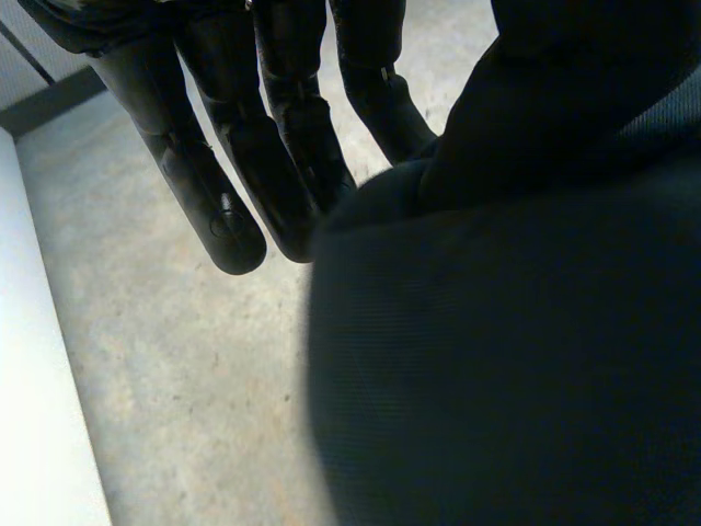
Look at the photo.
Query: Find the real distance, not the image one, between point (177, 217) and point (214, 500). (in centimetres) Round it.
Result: It comes to 47 centimetres.
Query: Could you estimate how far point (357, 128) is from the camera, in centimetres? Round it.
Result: Maybe 77 centimetres.
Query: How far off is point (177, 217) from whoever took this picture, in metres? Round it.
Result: Around 0.78 metres.
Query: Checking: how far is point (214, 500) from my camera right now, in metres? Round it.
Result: I'd say 0.58 metres.
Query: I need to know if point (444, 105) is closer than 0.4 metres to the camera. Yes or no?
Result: No
